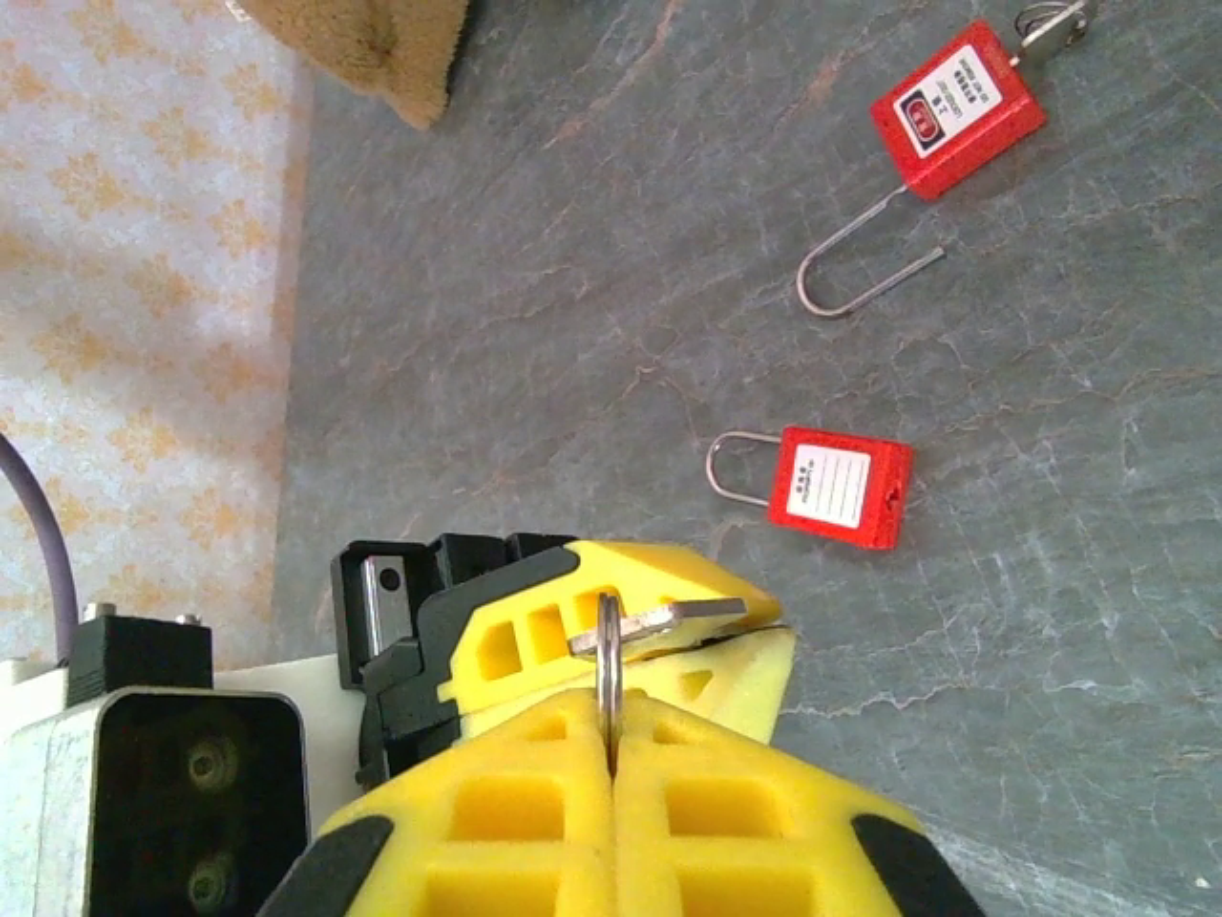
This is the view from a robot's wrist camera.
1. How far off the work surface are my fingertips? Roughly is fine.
The drop is 202 millimetres.
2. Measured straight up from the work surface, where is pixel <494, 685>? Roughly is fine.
It's 182 millimetres up.
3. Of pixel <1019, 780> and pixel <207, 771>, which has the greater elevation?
Pixel <207, 771> is higher.
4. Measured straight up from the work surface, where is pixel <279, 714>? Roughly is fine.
It's 213 millimetres up.
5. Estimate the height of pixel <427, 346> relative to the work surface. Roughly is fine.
Its height is 0 millimetres.
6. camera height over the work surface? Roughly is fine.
The camera is at 272 millimetres.
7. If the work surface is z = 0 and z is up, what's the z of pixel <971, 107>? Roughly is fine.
Its height is 20 millimetres.
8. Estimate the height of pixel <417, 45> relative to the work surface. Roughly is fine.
It's 39 millimetres up.
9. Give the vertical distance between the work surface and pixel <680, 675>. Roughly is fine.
It's 169 millimetres up.
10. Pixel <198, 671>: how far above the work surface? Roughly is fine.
It's 226 millimetres up.
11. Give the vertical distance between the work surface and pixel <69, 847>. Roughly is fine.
It's 246 millimetres up.
